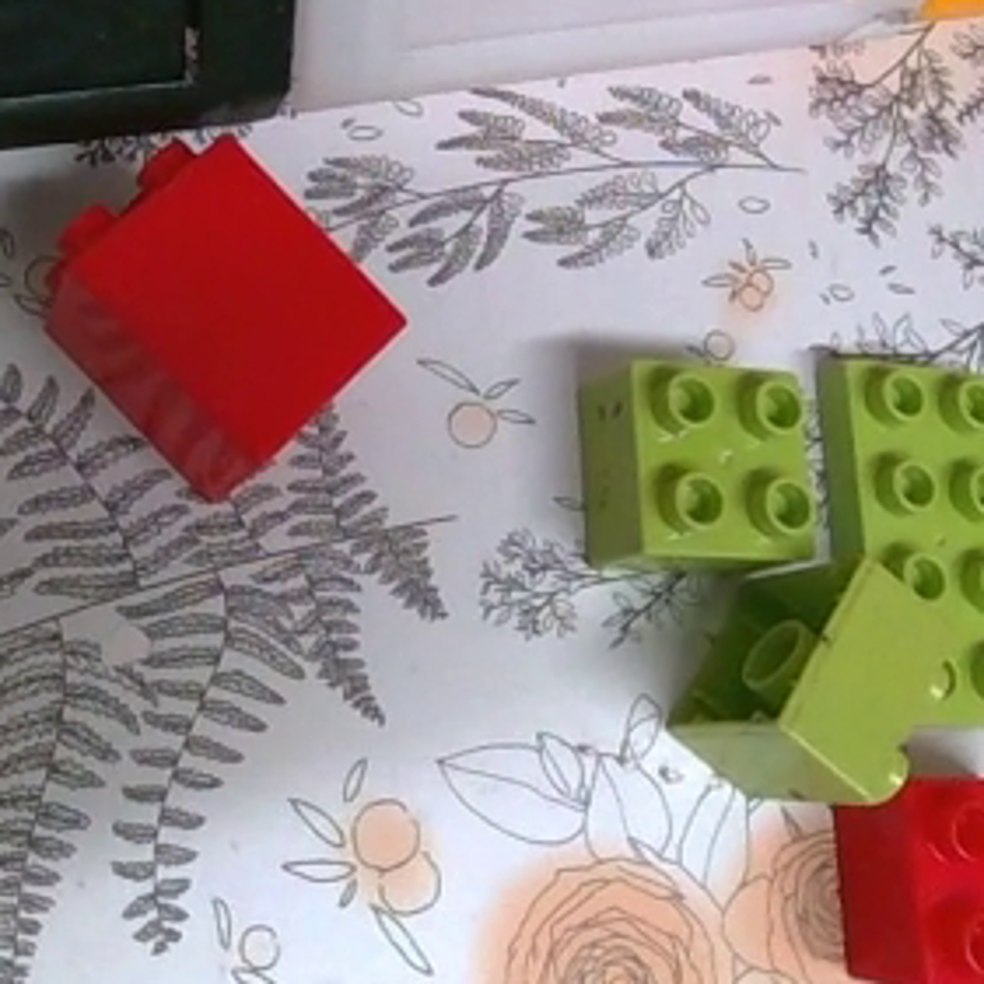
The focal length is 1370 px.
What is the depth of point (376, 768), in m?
0.208
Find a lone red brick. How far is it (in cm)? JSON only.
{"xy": [225, 309], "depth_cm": 18.9}
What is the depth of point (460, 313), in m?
0.235
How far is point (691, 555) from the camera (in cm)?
21.2
